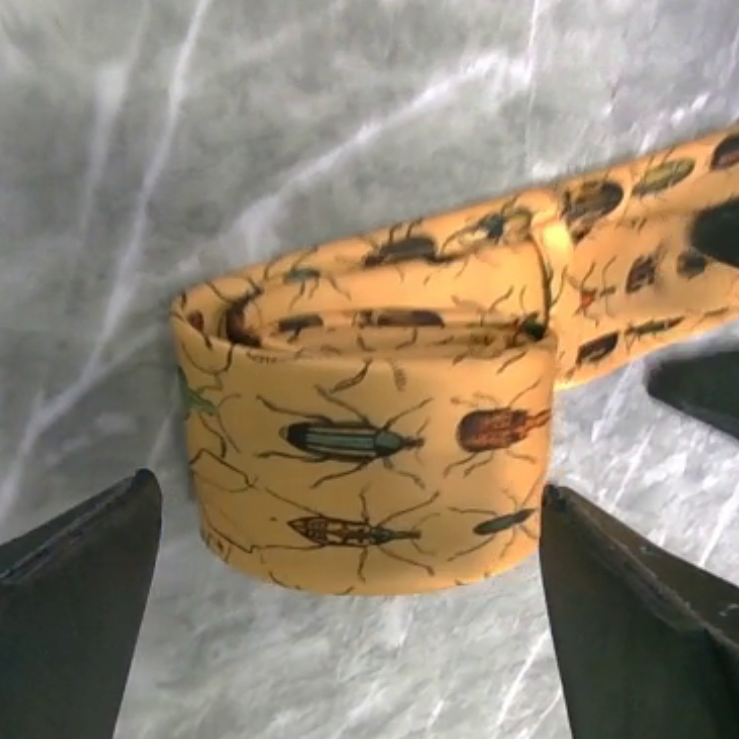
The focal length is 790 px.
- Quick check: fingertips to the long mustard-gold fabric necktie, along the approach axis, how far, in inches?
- 0.7 inches
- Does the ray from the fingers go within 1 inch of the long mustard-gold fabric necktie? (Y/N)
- Y
